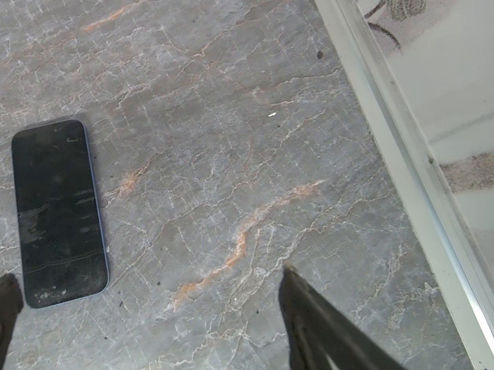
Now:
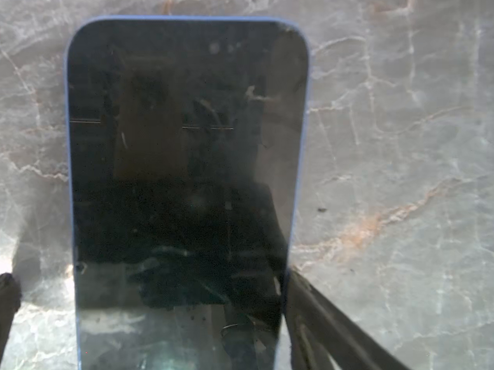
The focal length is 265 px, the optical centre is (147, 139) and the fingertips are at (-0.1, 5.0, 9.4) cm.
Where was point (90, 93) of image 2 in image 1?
[21, 157]
